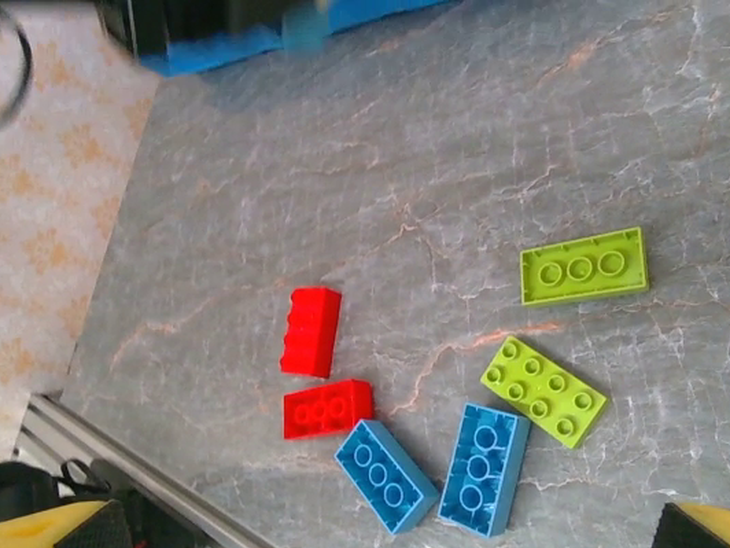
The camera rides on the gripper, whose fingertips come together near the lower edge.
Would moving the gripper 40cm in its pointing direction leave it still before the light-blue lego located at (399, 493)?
No.

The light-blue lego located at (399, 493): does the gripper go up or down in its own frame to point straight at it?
down

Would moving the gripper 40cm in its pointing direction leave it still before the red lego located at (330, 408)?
No.

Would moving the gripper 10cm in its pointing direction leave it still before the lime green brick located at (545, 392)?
Yes.

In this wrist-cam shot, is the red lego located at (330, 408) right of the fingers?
No.

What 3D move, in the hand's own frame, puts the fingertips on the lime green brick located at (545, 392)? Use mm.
right by 82, then down by 83, then forward by 170

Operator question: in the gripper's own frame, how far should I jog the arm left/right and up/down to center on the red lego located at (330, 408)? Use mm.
left by 39, then down by 132

